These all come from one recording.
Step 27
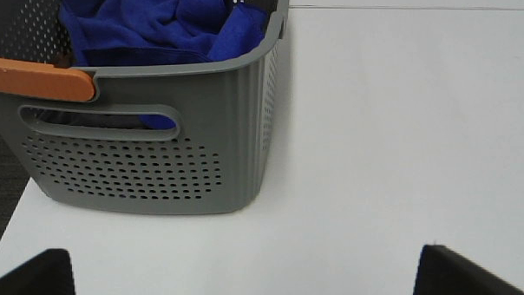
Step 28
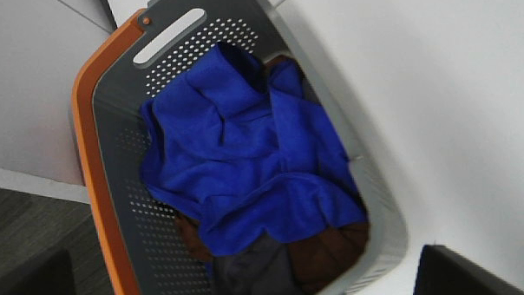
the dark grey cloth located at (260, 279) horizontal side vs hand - Right
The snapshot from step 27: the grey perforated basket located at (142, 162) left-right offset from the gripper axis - Left 3.2 inches
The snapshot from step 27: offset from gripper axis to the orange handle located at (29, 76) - Left 5.4 inches / up 1.0 inches
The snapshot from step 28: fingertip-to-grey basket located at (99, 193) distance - 15.0 inches
